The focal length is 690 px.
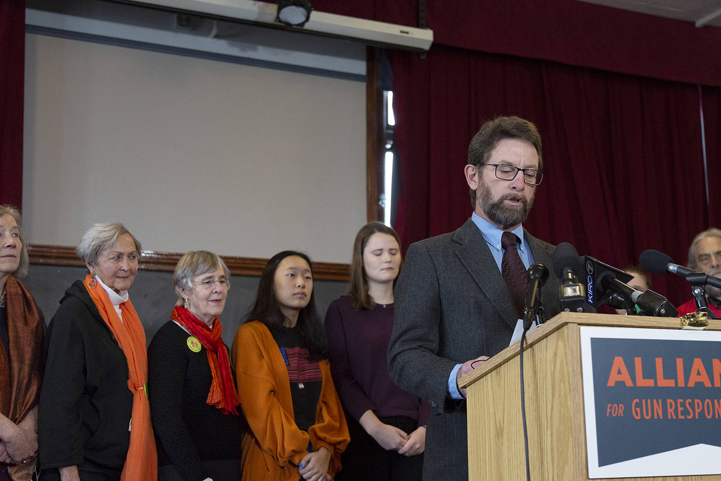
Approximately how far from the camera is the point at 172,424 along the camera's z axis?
2491 millimetres

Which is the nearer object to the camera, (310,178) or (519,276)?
(519,276)

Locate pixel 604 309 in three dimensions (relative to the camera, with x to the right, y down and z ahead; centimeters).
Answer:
(150, 43, 424)

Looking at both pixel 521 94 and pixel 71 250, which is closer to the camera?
pixel 71 250

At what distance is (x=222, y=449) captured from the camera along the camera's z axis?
2.59m

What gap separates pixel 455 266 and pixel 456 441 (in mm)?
438

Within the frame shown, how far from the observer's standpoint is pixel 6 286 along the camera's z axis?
8.36ft

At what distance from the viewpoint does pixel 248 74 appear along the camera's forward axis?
4.02m

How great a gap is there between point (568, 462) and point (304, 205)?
3.05m

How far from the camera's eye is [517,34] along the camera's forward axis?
4271 millimetres

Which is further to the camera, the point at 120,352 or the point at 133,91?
the point at 133,91

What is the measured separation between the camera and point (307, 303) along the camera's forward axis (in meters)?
3.09

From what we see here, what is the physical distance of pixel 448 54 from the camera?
423cm

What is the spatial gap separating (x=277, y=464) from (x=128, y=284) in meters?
0.93

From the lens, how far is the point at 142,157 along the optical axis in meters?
3.73

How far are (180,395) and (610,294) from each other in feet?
5.58

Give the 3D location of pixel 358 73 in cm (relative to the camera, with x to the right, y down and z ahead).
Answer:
(-1, -103, 424)

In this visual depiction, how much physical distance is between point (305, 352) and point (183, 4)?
1802 millimetres

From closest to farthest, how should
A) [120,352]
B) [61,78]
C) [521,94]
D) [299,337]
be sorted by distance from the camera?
[120,352] → [299,337] → [61,78] → [521,94]

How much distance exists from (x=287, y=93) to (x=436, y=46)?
95 centimetres

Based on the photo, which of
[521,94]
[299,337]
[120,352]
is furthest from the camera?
[521,94]

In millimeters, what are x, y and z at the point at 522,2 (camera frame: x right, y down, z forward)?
(1014, -1488, 4309)

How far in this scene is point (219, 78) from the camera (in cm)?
396
